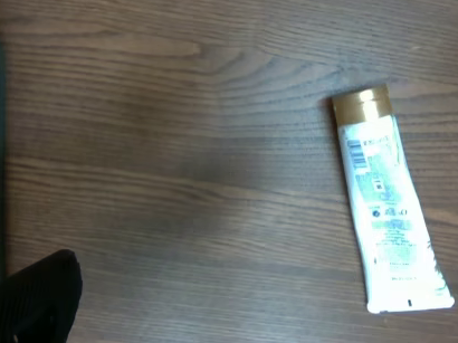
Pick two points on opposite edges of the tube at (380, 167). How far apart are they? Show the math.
True span: about 20.0 cm
Edge pixels: (364, 89), (411, 309)
Span in pixels = sqrt((411 - 364)^2 + (309 - 89)^2) = 225 px
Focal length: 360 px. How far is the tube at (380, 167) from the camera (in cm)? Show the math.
Depth = focal length * true span / span in pixels = 360 * 20.0 / 225 = 32.0 cm
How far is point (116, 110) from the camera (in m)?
0.324
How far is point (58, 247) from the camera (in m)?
0.328
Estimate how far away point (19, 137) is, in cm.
31.9
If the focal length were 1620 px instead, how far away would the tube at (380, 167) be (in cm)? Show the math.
Depth = focal length * true span / span in pixels = 1620 * 20.0 / 225 = 144.0 cm
